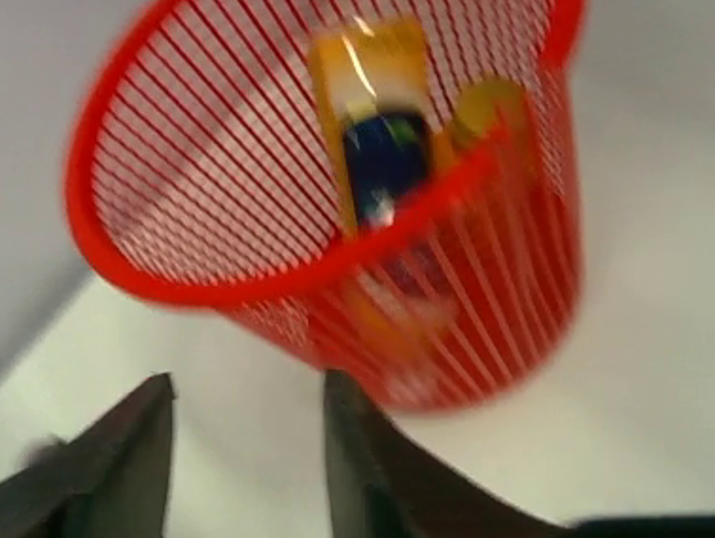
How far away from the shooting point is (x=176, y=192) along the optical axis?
43.4cm

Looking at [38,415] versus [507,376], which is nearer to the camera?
[507,376]

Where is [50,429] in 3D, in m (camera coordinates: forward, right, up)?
(0.575, -0.247, -0.129)

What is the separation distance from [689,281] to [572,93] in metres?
0.169

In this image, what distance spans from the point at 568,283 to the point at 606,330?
0.167 ft

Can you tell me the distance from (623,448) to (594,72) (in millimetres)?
268

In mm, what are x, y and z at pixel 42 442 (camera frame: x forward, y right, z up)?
(571, -252, -139)

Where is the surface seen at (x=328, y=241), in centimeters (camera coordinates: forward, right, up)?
(52.9, -2.2, 1.9)

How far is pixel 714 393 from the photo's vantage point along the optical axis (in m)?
0.396

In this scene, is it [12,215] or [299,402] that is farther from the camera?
[12,215]

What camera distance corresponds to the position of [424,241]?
0.267 metres

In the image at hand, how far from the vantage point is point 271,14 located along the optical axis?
17.12 inches

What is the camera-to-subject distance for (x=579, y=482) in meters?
0.398

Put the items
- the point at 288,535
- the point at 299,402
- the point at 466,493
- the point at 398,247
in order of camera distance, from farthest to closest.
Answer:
1. the point at 299,402
2. the point at 288,535
3. the point at 398,247
4. the point at 466,493

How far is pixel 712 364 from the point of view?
404 mm

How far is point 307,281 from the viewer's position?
259 mm

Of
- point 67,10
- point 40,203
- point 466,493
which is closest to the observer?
point 466,493

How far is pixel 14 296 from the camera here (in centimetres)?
63.4

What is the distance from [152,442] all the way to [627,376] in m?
0.349

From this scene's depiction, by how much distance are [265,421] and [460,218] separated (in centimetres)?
27.4

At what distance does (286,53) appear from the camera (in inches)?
17.87

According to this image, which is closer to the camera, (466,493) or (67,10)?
(466,493)

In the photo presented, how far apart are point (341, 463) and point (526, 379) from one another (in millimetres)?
345
